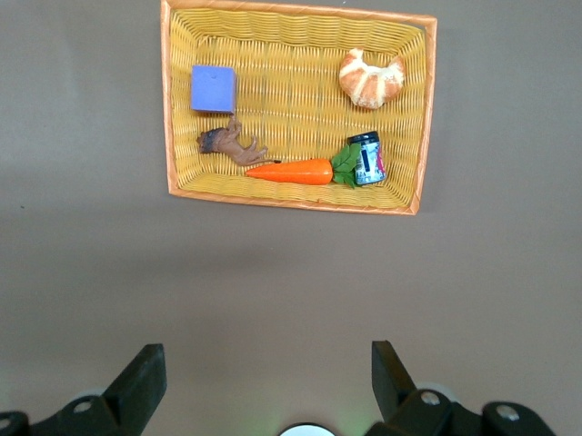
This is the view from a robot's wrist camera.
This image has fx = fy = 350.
With depth held fixed, what translation aligns the gripper with the orange carrot at x=314, y=172? Round it. Go 2 inches right and 3 inches up.
What is the forward (approach-axis) distance from the jaw tips to the orange carrot at x=314, y=172? Round it. About 16 inches.
